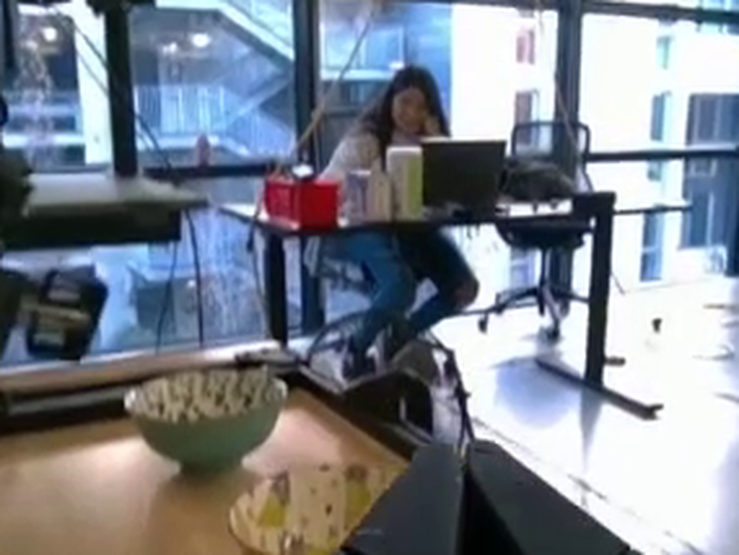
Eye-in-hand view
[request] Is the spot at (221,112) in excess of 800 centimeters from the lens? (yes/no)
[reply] no
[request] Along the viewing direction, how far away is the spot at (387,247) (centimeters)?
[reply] 345.3 centimeters
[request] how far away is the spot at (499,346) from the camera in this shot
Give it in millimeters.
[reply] 3917 millimeters
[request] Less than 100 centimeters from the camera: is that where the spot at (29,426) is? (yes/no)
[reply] yes
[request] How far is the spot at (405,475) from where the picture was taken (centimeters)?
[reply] 9.0 centimeters
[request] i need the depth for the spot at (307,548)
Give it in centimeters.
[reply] 48.3 centimeters
